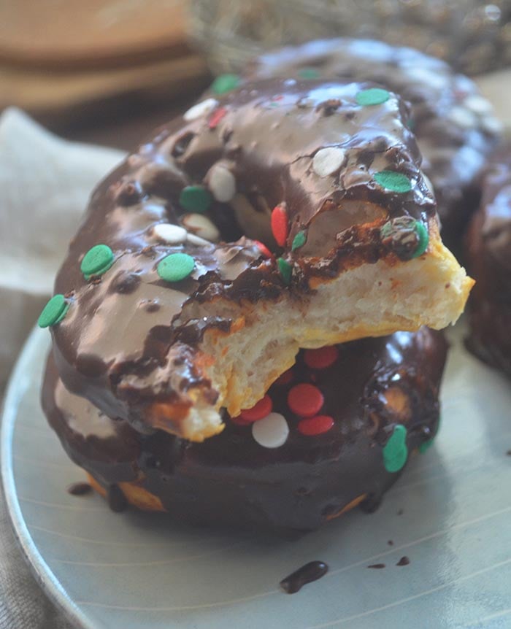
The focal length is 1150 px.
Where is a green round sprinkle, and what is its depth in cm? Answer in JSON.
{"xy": [396, 449], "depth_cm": 23.9}
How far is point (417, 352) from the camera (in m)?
0.248
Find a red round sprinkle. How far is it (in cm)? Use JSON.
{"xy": [279, 225], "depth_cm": 22.3}
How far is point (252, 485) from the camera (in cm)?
23.2
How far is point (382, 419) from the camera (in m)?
0.237
